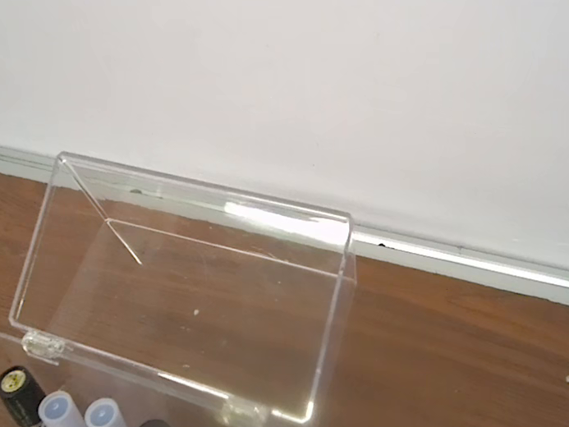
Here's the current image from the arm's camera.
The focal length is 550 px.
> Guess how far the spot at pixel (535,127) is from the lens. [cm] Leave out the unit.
38.3
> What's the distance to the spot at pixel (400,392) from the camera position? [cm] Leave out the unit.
38.2
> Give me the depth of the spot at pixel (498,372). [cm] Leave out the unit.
39.2
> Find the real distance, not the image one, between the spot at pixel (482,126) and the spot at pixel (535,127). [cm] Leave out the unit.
3.4
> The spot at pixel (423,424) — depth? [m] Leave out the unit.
0.365
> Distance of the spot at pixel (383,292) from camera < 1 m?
Yes
